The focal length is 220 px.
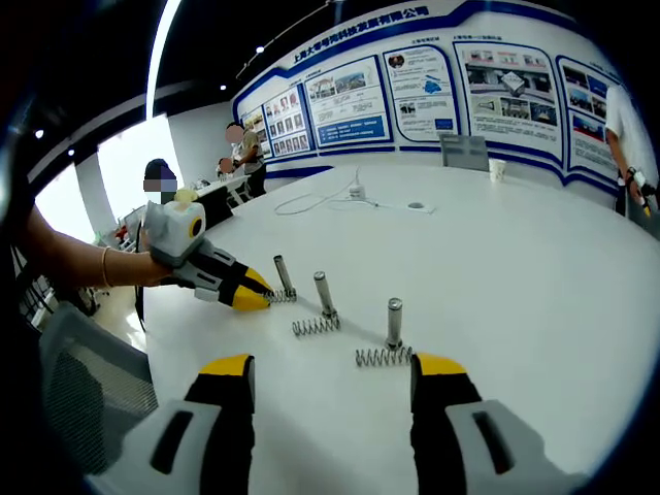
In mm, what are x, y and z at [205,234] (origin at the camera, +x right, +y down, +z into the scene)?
(-416, -67, 614)

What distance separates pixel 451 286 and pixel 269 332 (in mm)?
228

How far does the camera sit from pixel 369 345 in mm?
197

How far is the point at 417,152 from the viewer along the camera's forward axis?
198.0cm

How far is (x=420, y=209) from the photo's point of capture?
1.513 ft

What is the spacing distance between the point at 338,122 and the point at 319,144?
0.515m

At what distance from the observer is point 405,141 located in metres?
1.990

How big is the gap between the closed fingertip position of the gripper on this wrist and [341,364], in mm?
71

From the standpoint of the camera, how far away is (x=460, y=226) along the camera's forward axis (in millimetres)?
367

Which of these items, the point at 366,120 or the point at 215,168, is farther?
the point at 215,168

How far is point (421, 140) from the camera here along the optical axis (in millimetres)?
1868

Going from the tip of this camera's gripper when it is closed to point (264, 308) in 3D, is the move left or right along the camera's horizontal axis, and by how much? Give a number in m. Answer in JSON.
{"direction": "left", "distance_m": 0.095}

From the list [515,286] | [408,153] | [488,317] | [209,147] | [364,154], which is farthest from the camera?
[209,147]

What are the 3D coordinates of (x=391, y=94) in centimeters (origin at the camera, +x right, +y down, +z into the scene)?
(59.9, -168.2, 175.1)

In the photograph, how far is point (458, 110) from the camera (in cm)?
142.0

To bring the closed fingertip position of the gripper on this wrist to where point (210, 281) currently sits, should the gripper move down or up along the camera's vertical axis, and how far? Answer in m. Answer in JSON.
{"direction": "up", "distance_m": 0.030}

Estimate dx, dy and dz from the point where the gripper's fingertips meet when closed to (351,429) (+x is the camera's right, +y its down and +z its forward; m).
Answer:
(0.009, 0.073, 0.002)

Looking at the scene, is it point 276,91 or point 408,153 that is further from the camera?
point 276,91

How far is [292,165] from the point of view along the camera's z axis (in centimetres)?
343.5

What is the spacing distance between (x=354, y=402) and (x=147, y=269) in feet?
0.876

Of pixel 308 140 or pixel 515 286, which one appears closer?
pixel 515 286

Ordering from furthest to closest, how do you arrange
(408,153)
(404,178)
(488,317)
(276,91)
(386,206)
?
(276,91)
(408,153)
(404,178)
(386,206)
(488,317)

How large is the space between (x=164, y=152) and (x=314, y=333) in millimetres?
4771

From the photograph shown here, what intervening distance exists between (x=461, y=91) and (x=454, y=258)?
6.645ft

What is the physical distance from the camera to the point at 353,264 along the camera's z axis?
324 millimetres

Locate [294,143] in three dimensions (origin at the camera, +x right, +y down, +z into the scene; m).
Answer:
(-0.633, -1.784, 3.111)

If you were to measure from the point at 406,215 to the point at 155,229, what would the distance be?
45.1 centimetres
